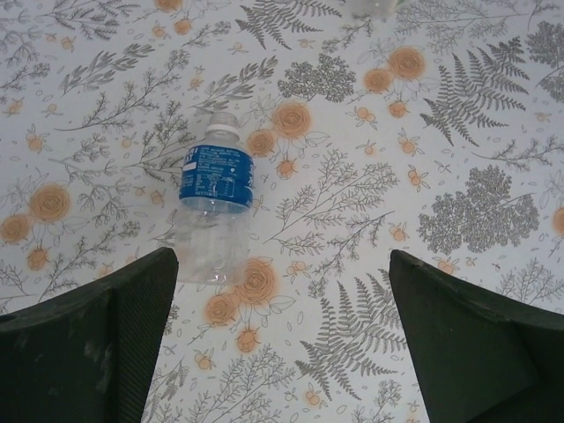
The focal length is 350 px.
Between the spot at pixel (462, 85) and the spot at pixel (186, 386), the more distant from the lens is the spot at pixel (462, 85).
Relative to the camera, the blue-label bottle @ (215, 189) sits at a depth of 11.5 in.
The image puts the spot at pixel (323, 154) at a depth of 14.3 in.
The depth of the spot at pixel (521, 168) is 14.5 in.
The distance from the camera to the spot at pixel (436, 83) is 15.0 in.
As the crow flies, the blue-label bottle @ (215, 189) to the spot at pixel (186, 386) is 7.4 in.
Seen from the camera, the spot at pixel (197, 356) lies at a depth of 12.9 in.
